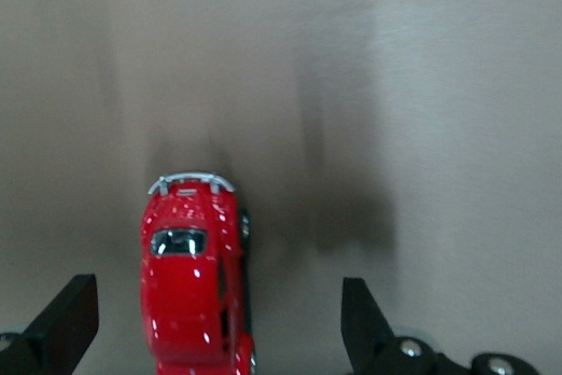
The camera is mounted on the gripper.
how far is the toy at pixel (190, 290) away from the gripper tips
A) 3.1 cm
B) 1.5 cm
B

